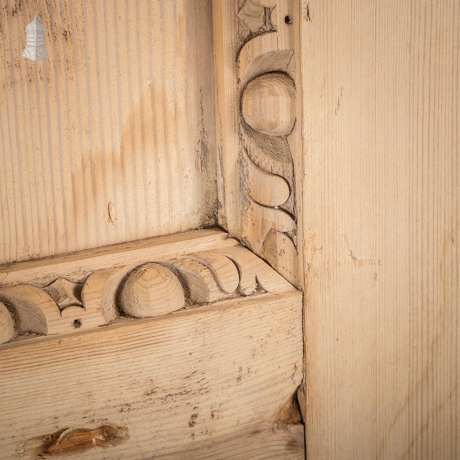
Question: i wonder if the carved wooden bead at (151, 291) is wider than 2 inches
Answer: no

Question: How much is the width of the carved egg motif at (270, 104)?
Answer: About 0.7 inches, judging by the image.

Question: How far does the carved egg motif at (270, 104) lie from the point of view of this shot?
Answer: Maybe 9.2 inches.

